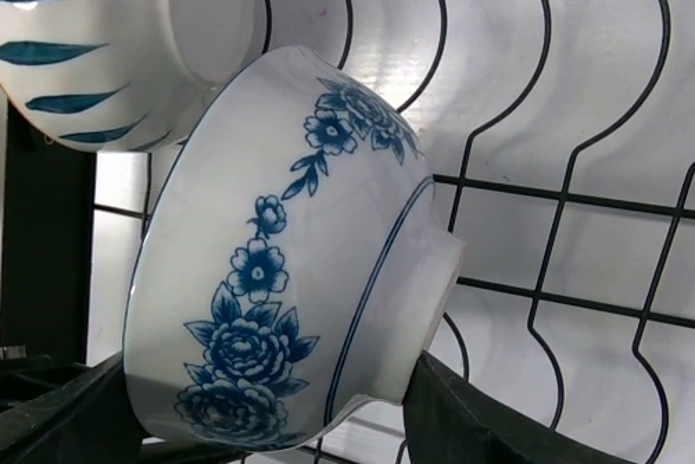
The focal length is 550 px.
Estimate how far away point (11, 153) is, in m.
0.222
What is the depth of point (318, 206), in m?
0.111
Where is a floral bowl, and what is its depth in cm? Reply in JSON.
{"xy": [293, 279], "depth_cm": 10.9}
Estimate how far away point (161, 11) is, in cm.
16.4
